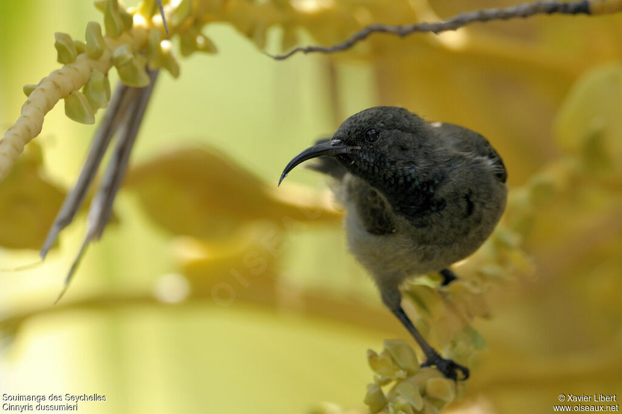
Assess if the surface at <330, 30> is at a larger distance from the camera than the surface at <21, 135>.
yes
Compute the depth of the bird @ <411, 200> in camera coordinates. Use cm. Use a full sentence.
In this image, the depth of the bird @ <411, 200> is roughly 25.6 centimetres.
Tell me the distance between the camera and the surface at <603, 152>. Use cm. Tell me briefly.
The surface at <603, 152> sits 29.3 centimetres from the camera.
Check: the surface at <391, 232> nearer than 20 centimetres to camera?
no
In three-dimensional space, how far apart are the surface at <603, 152> and the bird @ <411, 200> (cm)? Use a full sentence.
The bird @ <411, 200> lies at a distance from the surface at <603, 152> of about 7.7 centimetres.
How much is the distance from the surface at <330, 30> to the surface at <21, 135> (cm)? Use a full sentence.
A string stretched from the surface at <330, 30> to the surface at <21, 135> would measure 11.6 centimetres.
